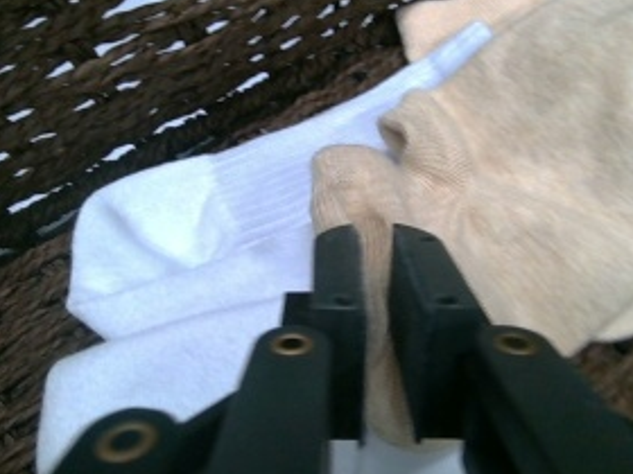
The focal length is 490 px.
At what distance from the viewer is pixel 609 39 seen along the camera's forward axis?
13.0 centimetres

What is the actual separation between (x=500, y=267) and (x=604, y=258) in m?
0.035

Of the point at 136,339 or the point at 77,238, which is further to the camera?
the point at 77,238

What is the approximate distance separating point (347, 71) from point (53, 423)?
0.142 meters

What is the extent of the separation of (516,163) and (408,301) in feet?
0.246

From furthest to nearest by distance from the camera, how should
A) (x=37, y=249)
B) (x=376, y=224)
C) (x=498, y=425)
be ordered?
1. (x=37, y=249)
2. (x=376, y=224)
3. (x=498, y=425)

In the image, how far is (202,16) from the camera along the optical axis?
0.133 meters

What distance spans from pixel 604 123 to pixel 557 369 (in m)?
0.093

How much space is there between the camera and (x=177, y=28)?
132mm

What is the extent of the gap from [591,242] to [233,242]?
97mm

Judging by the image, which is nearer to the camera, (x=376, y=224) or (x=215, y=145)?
(x=376, y=224)

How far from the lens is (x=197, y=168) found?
151mm

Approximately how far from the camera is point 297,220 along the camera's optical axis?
0.462 ft

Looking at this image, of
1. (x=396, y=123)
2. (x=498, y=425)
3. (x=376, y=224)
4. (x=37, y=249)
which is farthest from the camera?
(x=37, y=249)

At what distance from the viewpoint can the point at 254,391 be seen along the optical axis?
62 mm

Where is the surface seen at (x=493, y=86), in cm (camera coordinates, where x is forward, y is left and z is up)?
(14.3, -5.2, 4.4)

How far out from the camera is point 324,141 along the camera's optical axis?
0.154 meters

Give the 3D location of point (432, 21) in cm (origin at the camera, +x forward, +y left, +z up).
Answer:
(17.3, -4.1, 7.7)

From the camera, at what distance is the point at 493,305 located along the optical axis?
0.340 feet

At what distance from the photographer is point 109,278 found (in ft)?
0.442

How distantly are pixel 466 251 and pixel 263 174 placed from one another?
66 mm

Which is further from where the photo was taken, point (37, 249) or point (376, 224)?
point (37, 249)

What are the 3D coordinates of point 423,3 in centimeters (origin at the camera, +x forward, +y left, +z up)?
(17.6, -3.9, 8.4)
